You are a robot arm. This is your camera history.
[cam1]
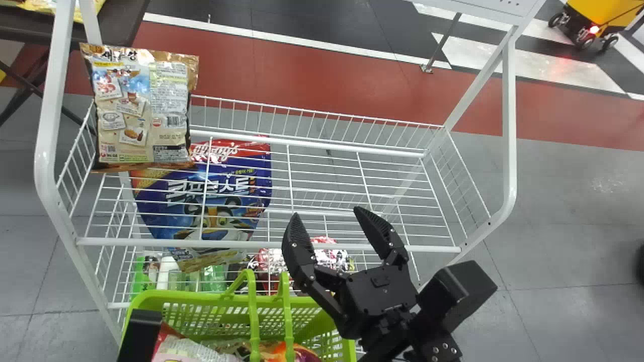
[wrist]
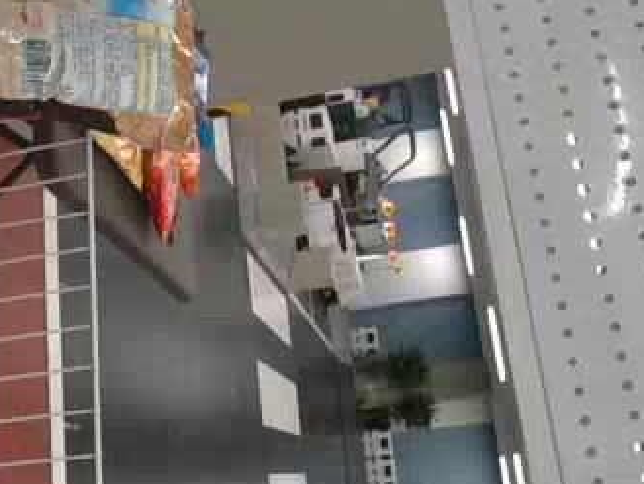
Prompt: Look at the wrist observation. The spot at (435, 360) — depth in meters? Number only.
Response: 9.27

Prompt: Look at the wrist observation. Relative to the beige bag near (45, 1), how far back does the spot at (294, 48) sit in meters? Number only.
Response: 1.85

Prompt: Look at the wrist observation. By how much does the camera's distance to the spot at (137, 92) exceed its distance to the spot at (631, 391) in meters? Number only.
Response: 0.07

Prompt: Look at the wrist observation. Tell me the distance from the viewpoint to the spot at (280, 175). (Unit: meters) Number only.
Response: 6.88

